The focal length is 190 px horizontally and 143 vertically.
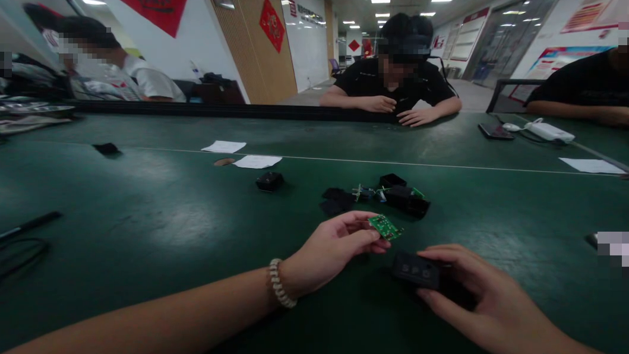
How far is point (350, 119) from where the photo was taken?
0.743 meters

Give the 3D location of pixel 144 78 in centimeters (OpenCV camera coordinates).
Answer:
(-102.4, -80.6, 135.6)

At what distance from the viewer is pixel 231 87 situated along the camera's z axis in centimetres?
240.0

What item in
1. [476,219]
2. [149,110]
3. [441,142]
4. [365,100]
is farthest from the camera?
[149,110]

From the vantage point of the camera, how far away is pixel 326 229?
0.786ft

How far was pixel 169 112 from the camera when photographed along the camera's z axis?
931 millimetres

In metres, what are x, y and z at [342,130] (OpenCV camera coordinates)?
(0.104, -0.220, 0.673)

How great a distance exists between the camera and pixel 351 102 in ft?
2.516

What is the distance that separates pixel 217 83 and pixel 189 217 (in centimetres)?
259.4

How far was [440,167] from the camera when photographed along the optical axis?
17.02 inches

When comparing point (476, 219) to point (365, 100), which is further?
point (365, 100)

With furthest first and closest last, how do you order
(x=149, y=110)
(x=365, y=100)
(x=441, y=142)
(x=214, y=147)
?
(x=149, y=110)
(x=365, y=100)
(x=214, y=147)
(x=441, y=142)

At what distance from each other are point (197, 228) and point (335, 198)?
0.787ft

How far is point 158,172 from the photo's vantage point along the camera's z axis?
1.736 ft

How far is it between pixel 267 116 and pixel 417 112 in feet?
1.949

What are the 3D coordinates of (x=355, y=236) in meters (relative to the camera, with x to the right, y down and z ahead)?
(0.047, 0.088, 0.208)

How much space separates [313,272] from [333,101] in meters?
0.846

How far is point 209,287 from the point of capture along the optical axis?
0.211m

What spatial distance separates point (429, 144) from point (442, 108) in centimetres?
31.7

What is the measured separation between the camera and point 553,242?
0.769ft

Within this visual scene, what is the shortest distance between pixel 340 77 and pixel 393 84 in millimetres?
260
